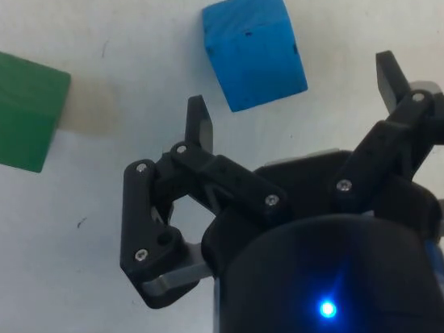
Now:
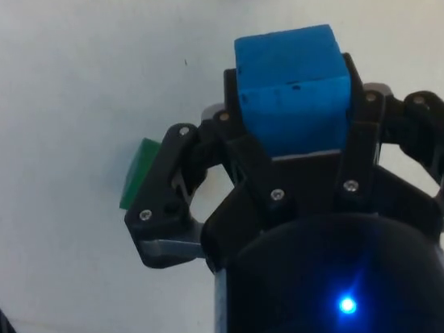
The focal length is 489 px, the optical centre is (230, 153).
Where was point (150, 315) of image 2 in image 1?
[70, 298]
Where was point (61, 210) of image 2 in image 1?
out of view
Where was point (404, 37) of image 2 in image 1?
out of view
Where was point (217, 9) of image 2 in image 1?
out of view
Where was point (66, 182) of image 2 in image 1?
out of view
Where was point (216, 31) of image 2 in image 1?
out of view
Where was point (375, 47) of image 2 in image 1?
out of view
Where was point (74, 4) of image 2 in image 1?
out of view
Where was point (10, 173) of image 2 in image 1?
out of view
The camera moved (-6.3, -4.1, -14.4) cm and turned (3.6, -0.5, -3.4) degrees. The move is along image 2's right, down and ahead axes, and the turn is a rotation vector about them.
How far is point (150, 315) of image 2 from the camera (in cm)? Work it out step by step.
Match in image 1: (70, 298)
Lens distortion: small
Without the rotation = (70, 298) rotated by (-3.6, 0.5, 3.4) degrees = (62, 322)
Parallax in x = 62 - 150 = -88 px
Pixels from centre = 62 - 230 = -168 px
Depth = (focal length * move right - pixels from centre * move ahead) / parallax = (489 * (-6.3) - (-168) * (-14.4)) / (-88) = (-3080.7 - 2419.2) / (-88) = -5499.9 / (-88) = 62.5 cm
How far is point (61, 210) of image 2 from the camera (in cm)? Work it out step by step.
Match in image 1: out of view, so can't triangulate
Depth ≈ 52.5 cm
